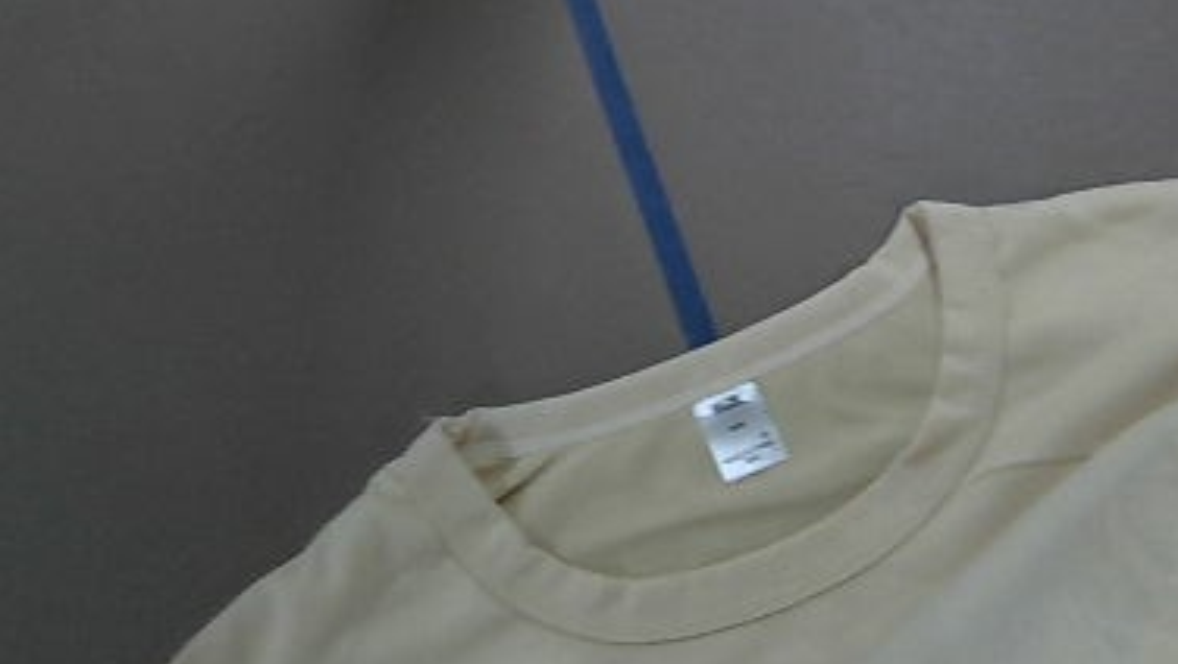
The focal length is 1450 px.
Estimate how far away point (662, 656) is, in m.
0.414
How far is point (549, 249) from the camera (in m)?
0.469
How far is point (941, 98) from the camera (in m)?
0.474
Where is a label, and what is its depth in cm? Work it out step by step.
Location: (737, 424)
Edge pixels: (723, 393), (757, 471)
Span in pixels = √((757 − 723)² + (471 − 393)²) = 85 px
Real span ≈ 2.5 cm
Depth = focal length × real span / span in pixels = 1450 × 2.5 / 85 = 42.6 cm
